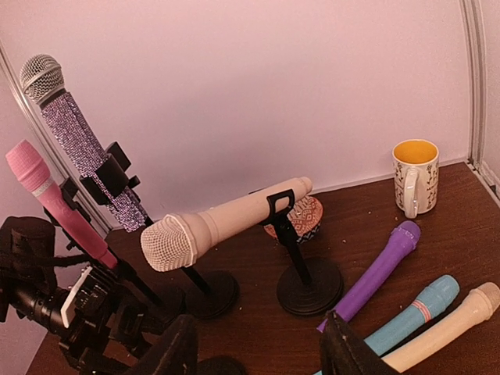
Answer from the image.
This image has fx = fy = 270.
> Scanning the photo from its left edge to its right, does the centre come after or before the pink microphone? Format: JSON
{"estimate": "after"}
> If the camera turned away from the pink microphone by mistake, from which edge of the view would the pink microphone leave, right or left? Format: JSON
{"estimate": "left"}
